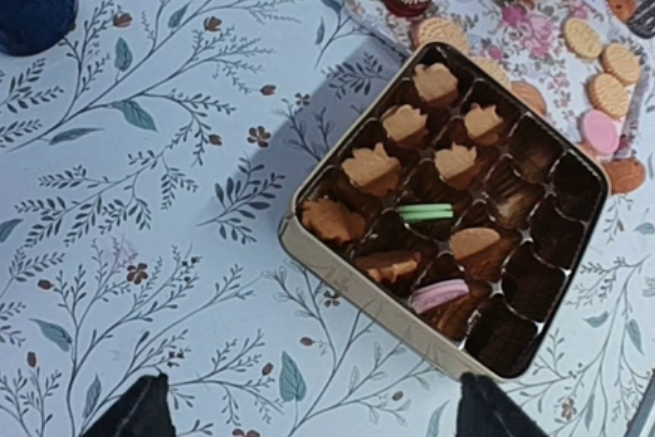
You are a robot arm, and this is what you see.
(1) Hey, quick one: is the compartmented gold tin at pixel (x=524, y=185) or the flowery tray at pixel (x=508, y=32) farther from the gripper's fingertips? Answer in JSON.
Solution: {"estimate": "flowery tray"}
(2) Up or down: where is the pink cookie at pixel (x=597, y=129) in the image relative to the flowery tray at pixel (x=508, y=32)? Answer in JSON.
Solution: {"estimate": "down"}
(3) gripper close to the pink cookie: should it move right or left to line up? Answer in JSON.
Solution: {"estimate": "right"}
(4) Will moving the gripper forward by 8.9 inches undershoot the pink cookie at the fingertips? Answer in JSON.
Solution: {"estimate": true}
